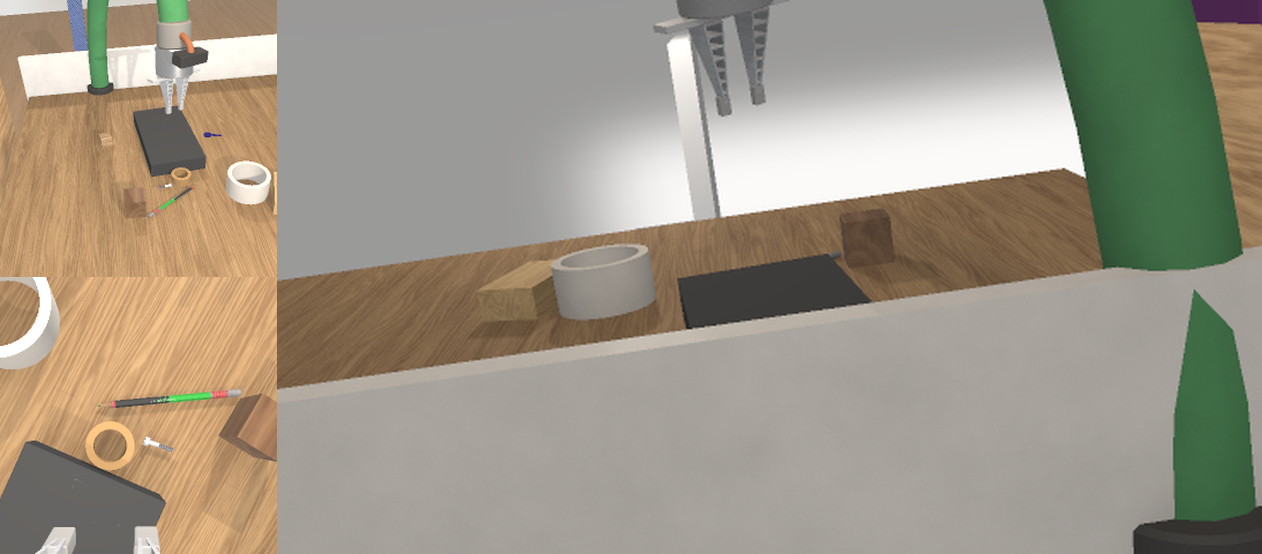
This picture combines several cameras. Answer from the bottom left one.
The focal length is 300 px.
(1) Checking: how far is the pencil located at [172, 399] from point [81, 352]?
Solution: 10.3 cm.
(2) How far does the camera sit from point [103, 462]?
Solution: 28.3 cm.
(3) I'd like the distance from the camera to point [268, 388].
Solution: 32.5 cm.
